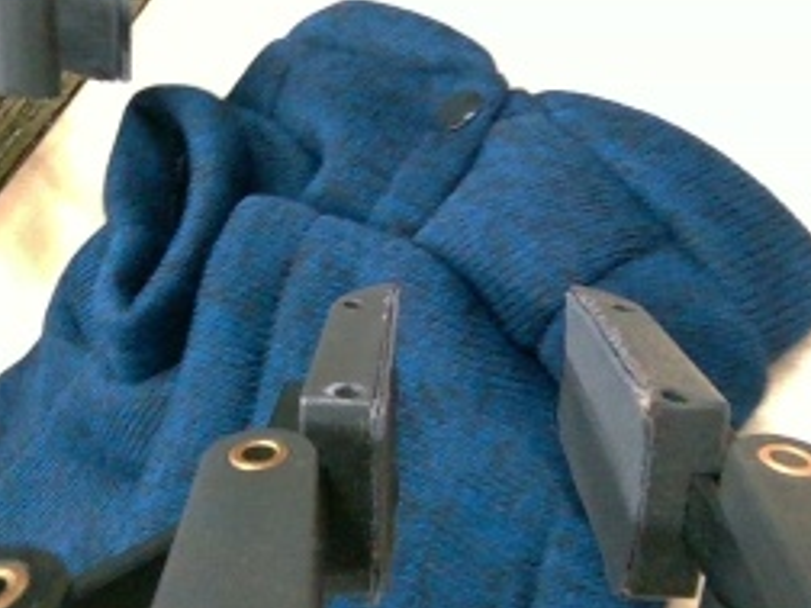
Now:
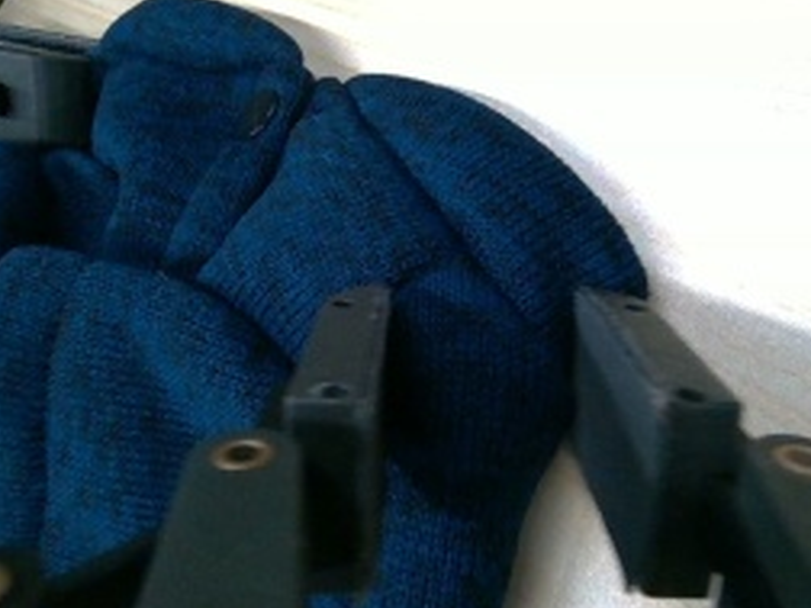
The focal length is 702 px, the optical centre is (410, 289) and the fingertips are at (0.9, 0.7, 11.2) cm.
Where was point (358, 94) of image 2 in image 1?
[552, 106]
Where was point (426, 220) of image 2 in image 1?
[640, 214]
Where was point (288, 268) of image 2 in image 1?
[513, 235]
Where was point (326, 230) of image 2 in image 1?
[549, 209]
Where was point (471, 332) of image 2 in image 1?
[692, 308]
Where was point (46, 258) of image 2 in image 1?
[281, 207]
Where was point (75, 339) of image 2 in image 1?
[307, 278]
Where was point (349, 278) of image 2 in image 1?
[576, 248]
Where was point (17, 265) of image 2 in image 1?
[256, 209]
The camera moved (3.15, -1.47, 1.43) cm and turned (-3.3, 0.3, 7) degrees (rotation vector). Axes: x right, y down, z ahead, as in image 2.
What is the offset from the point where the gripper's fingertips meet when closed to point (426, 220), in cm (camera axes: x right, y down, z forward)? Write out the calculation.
Same point in image 1: (640, 214)
Lens distortion: small
With the camera's turn undone = (640, 214) rotated by (3.3, -0.3, -7) degrees = (625, 146)
Parallax in x = 625 - 426 = 199 px
Pixels from centre = 625 - 410 = 215 px
Depth = (focal length * move right - pixels from centre * move ahead) / parallax = (702 * 3.15 - 215 * 1.43) / 199 = (2211.3 - 307.45) / 199 = 1903.85 / 199 = 9.6 cm
Right of the camera = (x - centre x) * depth / focal length = (426 - 410) * 9.6 / 702 = 0.2 cm
Down from the camera = (y - centre y) * depth / focal length = (220 - 289) * 9.6 / 702 = -0.9 cm
Offset = (right, down, depth) - fingertips = (0.2, -0.9, 9.6) - (0.9, 0.7, 11.2) = (-0.7, -1.6, -1.6) cm
Between the fingers? no
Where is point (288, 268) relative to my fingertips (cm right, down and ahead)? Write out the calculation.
Same point in image 1: (513, 235)
Lens distortion: small
With the camera's turn undone = (513, 235) rotated by (3.3, -0.3, -7) degrees = (500, 182)
Parallax in x = 500 - 288 = 212 px
Pixels from centre = 500 - 410 = 90 px
Depth = (focal length * move right - pixels from centre * move ahead) / parallax = (702 * 3.15 - 90 * 1.43) / 212 = (2211.3 - 128.7) / 212 = 2082.6 / 212 = 9.8 cm
Right of the camera = (x - centre x) * depth / focal length = (288 - 410) * 9.8 / 702 = -1.7 cm
Down from the camera = (y - centre y) * depth / focal length = (268 - 289) * 9.8 / 702 = -0.3 cm
Offset = (right, down, depth) - fingertips = (-1.7, -0.3, 9.8) - (0.9, 0.7, 11.2) = (-2.6, -1.0, -1.4) cm
Between the fingers? maybe
